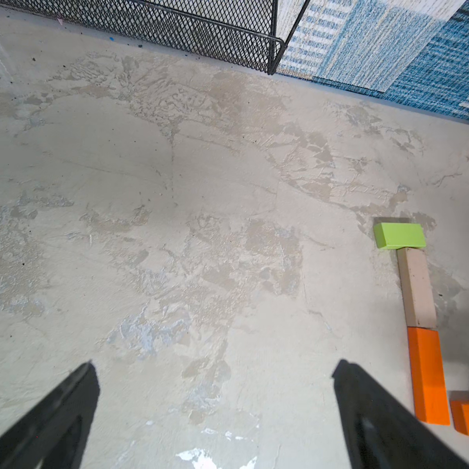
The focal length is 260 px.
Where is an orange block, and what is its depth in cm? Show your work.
Location: (426, 362)
Edges: (411, 378), (443, 374)
Span in pixels = sqrt((443 - 411)^2 + (378 - 374)^2) = 32 px
Actual span ≈ 3.4 cm
Depth = focal length * actual span / span in pixels = 260 * 3.4 / 32 = 27.6 cm
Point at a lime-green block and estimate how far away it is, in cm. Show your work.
Location: (395, 235)
Edges: (375, 235), (424, 235)
Span in pixels = 424 - 375 = 49 px
Actual span ≈ 6.5 cm
Depth = focal length * actual span / span in pixels = 260 * 6.5 / 49 = 34.5 cm
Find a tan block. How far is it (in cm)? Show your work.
Location: (413, 261)
Edges: (402, 290), (431, 286)
Span in pixels = sqrt((431 - 402)^2 + (290 - 286)^2) = 29 px
Actual span ≈ 3.6 cm
Depth = focal length * actual span / span in pixels = 260 * 3.6 / 29 = 32.3 cm
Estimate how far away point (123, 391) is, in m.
0.239
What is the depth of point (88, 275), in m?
0.262
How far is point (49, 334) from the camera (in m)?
0.242
